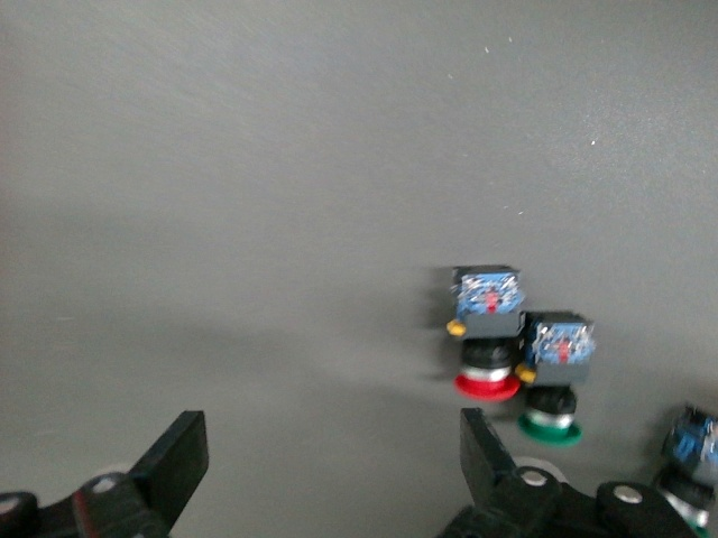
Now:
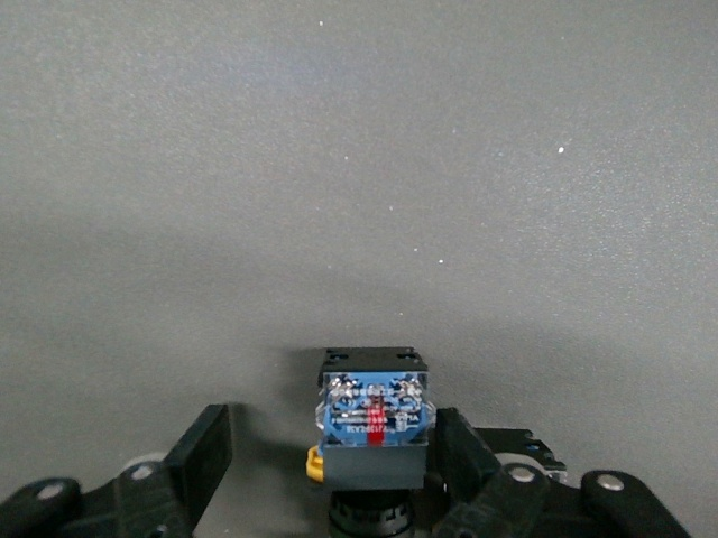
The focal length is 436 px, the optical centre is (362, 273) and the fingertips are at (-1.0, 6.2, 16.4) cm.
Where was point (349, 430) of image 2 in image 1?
[476, 305]
